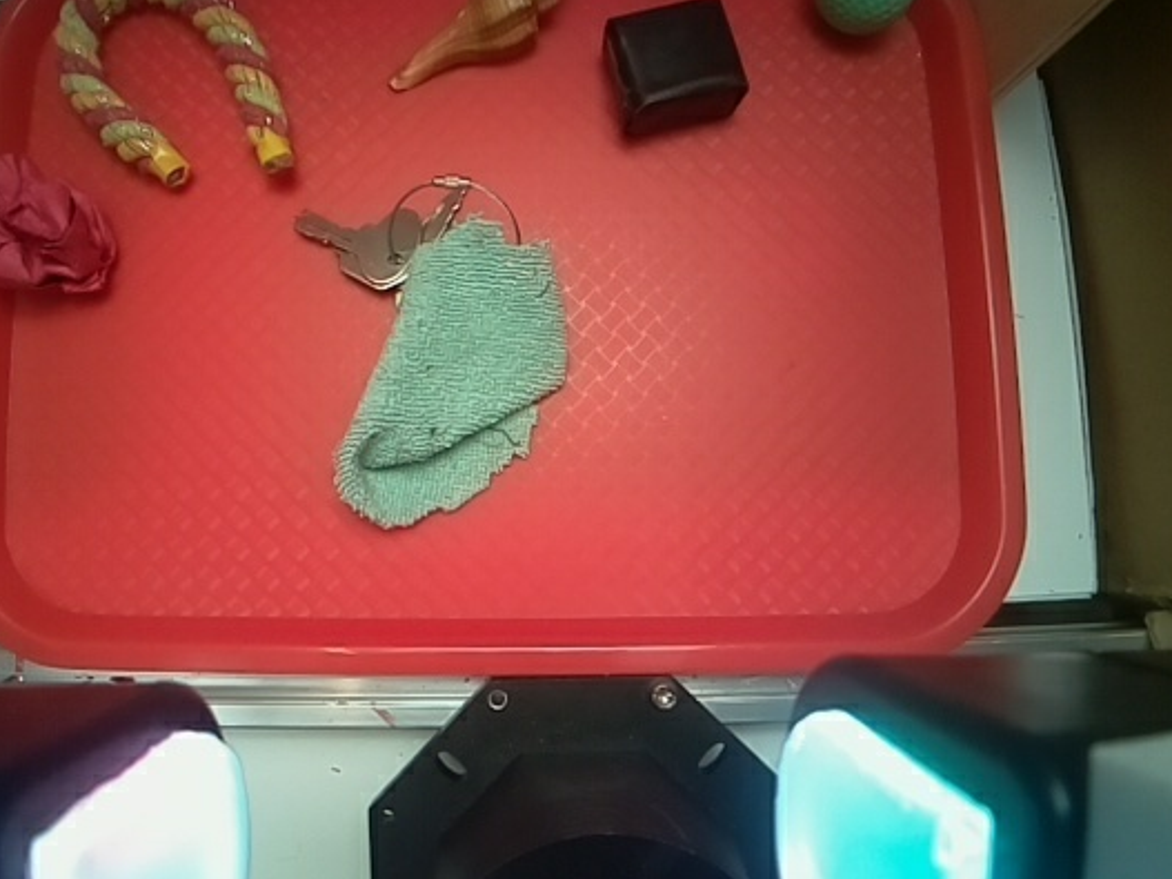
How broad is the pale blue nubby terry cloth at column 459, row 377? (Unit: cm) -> 6.6 cm
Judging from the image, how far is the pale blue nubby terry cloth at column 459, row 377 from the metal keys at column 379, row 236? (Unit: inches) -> They're about 2.7 in apart.
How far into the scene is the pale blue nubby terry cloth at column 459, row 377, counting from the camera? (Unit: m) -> That's 0.293 m.
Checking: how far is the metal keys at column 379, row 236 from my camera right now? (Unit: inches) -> Its depth is about 12.0 in.
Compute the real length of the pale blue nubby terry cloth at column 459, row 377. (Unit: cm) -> Probably 12.2 cm.
